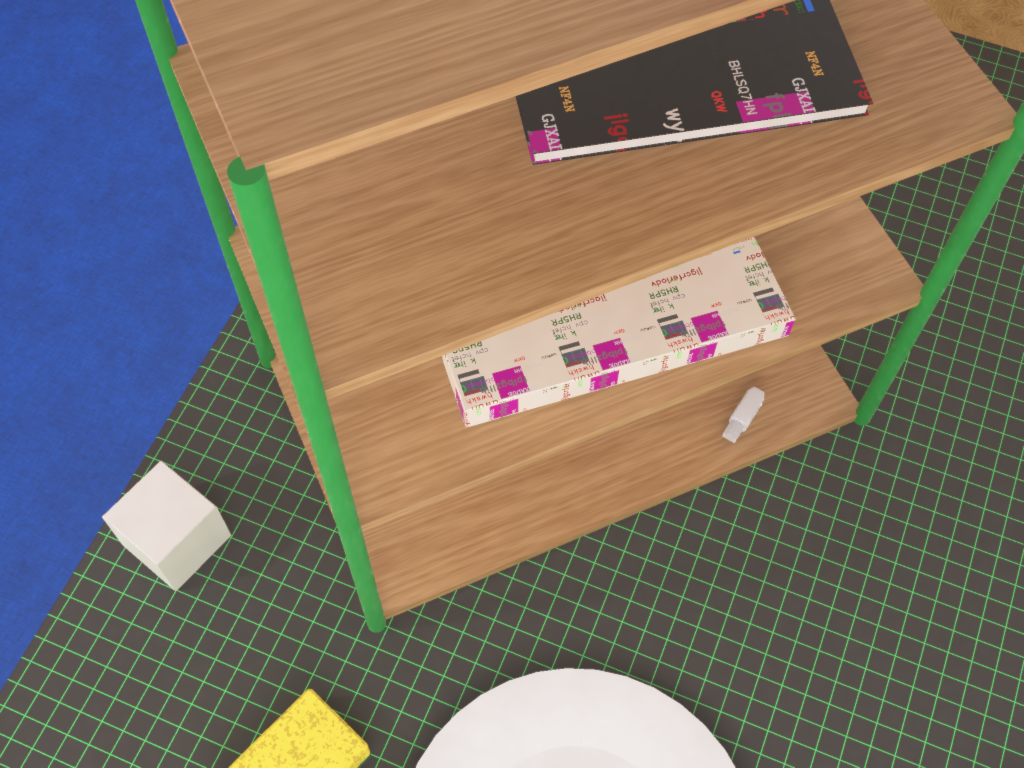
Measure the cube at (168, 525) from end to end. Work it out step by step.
Real span ~ 8.0 cm
Endpoints: (131, 489), (205, 560)
Span in the image = sqrt((205 - 131)**2 + (560 - 489)**2) = 103 px
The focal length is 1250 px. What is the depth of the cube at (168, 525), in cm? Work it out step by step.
Distance from the camera = focal length * real span / span in the image = 1250 * 8.0 / 103 = 97.1 cm
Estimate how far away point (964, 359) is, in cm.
108.0
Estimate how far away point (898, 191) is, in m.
1.165
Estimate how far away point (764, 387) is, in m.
1.054
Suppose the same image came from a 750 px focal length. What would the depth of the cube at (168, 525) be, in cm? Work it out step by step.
Distance from the camera = focal length * real span / span in the image = 750 * 8.0 / 103 = 58.3 cm
